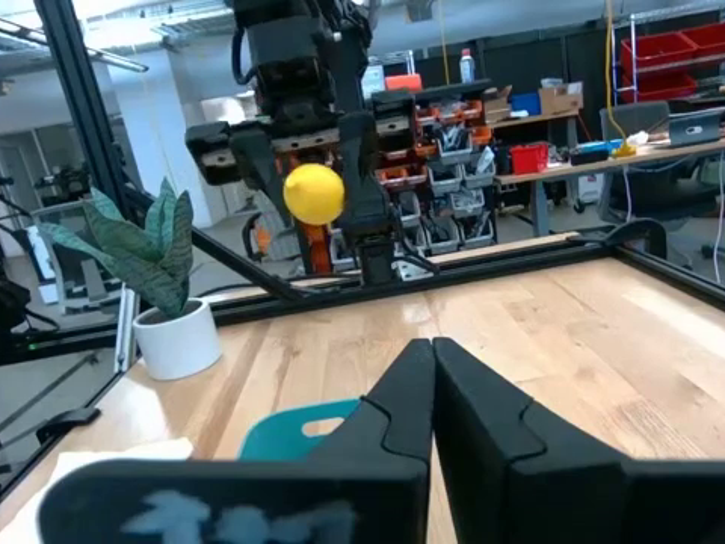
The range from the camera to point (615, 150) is 84.1 inches.
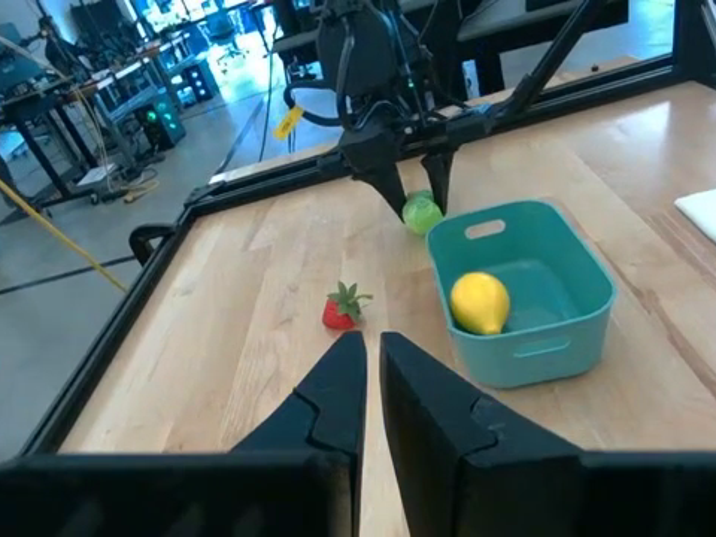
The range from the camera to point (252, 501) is 1.4 inches.
